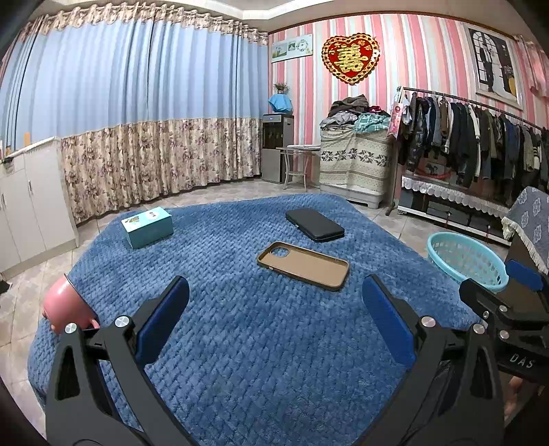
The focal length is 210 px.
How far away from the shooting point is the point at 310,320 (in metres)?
0.239

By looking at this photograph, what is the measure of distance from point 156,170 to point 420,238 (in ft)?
9.015

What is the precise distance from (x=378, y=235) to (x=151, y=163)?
7.764 feet

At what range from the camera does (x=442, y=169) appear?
176.7 cm

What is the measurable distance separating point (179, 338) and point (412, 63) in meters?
2.927

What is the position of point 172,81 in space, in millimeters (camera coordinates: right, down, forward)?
(-1183, -1597, 1885)

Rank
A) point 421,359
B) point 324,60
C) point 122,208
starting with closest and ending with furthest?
point 421,359
point 122,208
point 324,60

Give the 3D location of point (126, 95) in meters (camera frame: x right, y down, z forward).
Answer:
(-1.572, -1.312, 1.556)

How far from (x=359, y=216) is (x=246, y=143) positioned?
2736 mm

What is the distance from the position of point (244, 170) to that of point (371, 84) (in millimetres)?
2151

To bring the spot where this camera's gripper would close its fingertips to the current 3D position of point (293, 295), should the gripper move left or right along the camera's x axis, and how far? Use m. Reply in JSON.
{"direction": "right", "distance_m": 0.027}

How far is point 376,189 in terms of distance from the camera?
2006 millimetres

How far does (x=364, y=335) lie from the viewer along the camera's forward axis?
0.690 feet

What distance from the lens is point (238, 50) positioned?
232.3 centimetres

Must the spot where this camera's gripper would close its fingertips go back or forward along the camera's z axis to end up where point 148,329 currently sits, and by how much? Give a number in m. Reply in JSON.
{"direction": "back", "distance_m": 0.068}

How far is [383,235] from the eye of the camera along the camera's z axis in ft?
1.413

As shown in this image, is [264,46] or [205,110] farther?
[264,46]

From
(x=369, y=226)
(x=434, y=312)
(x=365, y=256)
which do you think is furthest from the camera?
(x=369, y=226)

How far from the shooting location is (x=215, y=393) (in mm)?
143

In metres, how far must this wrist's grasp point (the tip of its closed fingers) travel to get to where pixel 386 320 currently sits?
0.074

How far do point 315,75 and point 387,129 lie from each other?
1.428 meters

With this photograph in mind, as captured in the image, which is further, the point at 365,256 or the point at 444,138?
the point at 444,138

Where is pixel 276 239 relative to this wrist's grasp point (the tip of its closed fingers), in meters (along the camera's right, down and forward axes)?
(0.004, 0.009, 0.299)

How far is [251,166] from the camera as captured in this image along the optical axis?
314.0 centimetres

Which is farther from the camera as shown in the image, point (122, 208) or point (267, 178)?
point (267, 178)

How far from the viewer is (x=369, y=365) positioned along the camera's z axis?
0.560 ft

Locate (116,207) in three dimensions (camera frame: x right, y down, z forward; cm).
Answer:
(-173.3, -12.3, 186.0)
